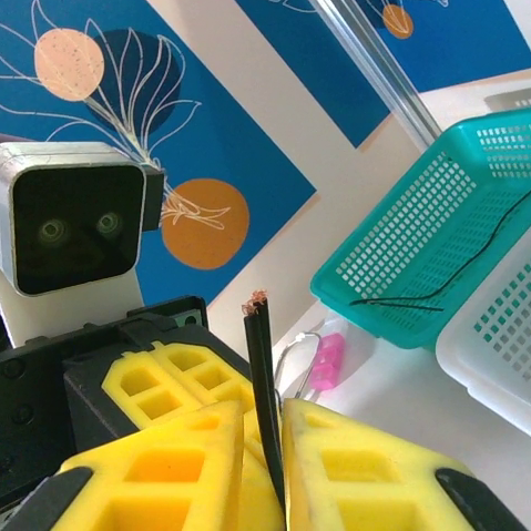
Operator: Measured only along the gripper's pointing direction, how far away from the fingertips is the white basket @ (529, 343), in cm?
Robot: around 25.9 centimetres
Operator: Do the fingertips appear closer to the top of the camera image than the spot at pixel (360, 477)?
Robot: yes
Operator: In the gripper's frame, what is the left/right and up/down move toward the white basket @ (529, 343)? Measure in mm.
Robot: 248 millimetres right, 172 millimetres down
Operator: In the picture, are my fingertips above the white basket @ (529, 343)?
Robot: no
